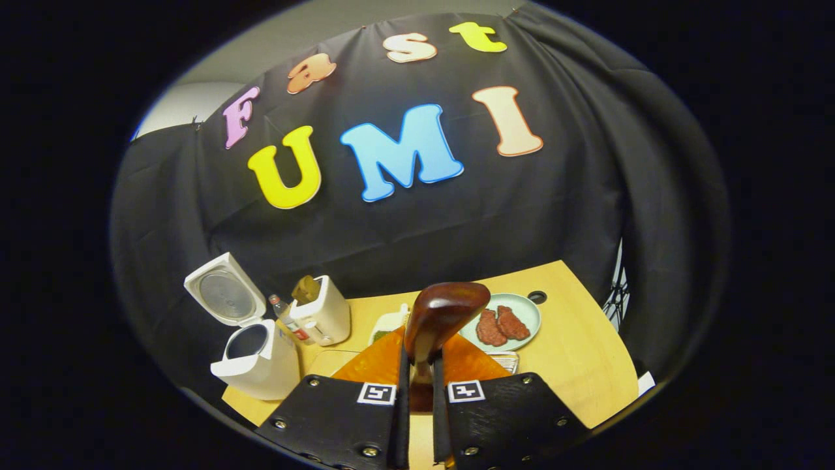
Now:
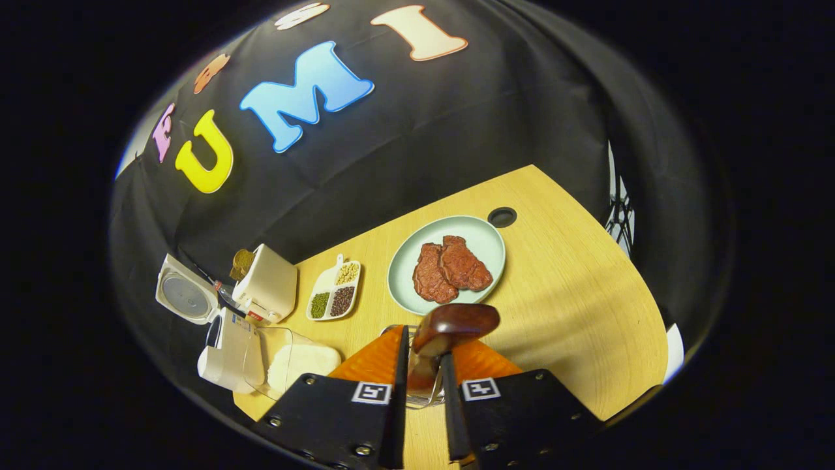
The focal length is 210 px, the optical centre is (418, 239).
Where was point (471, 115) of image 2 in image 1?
[527, 214]
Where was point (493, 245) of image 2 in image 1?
[532, 314]
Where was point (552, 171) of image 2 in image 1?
[574, 266]
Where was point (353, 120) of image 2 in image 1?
[437, 193]
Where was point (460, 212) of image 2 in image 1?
[506, 290]
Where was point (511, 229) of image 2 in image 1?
[542, 305]
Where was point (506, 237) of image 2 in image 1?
[541, 310]
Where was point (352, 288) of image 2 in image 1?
hidden
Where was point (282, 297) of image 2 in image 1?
[340, 326]
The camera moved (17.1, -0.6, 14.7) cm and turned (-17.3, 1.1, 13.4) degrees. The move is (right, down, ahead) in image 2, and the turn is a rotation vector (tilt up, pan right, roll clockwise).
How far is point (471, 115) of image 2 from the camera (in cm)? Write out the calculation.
Match in image 1: (527, 214)
Lens distortion: too large to triangulate
Depth by eye ≈ 43.9 cm
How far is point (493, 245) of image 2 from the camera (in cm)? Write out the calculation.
Match in image 1: (532, 314)
Lens distortion: too large to triangulate
Depth by eye ≈ 31.1 cm
